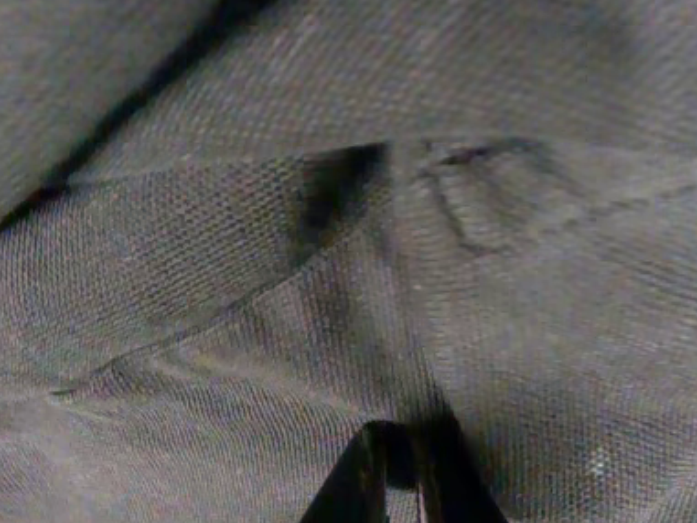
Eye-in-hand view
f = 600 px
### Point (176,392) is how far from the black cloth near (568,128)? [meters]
Somewhere around 0.075m.

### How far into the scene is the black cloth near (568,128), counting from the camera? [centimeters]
Around 6.3cm.

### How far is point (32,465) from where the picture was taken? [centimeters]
It's roughly 12.7cm from the lens.

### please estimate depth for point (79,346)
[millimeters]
Point (79,346) sits about 103mm away.

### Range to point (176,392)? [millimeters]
Around 102mm.

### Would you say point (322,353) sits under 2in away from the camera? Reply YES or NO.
NO

